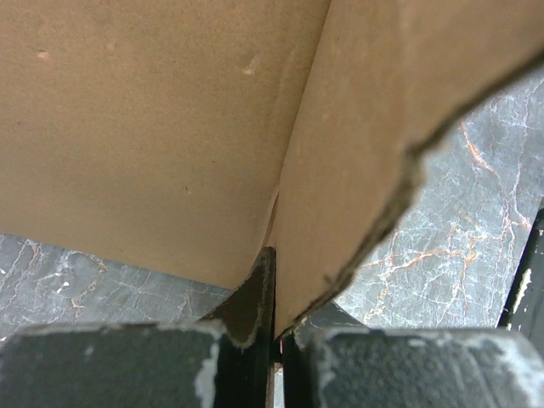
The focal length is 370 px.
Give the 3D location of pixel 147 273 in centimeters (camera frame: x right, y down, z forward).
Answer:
(-9.1, 5.1, 27.1)

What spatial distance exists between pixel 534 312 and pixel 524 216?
0.294 ft

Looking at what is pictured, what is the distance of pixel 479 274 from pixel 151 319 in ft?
0.869

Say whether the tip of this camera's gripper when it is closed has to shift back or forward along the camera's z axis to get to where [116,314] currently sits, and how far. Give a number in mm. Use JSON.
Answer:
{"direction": "forward", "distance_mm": 108}

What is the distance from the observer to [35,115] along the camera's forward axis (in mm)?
139

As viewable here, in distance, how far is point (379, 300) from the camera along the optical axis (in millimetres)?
284

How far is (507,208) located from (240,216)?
0.943ft

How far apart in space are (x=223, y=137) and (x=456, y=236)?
263 mm

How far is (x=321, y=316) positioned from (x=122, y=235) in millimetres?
174

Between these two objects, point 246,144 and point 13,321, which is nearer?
point 246,144

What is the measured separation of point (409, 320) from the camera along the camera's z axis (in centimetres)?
28.0

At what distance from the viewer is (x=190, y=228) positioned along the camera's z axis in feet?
0.625

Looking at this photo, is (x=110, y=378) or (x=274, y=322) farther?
(x=274, y=322)

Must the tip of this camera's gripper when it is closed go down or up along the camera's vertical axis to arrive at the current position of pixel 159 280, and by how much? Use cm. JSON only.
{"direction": "down", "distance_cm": 3.6}

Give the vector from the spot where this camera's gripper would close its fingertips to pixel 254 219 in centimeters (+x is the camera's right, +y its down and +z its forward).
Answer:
(-1.1, -1.2, 1.8)

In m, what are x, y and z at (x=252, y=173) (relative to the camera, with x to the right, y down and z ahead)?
(-0.007, -0.011, 0.141)

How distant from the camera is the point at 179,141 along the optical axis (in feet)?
0.443

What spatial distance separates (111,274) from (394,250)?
221mm

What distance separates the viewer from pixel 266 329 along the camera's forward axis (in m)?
0.070

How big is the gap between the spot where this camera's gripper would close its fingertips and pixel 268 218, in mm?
19

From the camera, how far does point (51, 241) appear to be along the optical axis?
0.859ft

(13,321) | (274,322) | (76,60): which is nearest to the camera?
(274,322)

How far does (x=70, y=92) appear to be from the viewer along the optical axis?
0.414 feet

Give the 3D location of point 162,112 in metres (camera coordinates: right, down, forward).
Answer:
(-0.037, -0.031, 0.125)

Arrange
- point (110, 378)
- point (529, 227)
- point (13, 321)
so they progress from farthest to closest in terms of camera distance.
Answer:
point (529, 227), point (13, 321), point (110, 378)

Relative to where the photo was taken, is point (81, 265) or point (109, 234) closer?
point (109, 234)

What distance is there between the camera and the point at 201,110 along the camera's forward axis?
0.121 meters
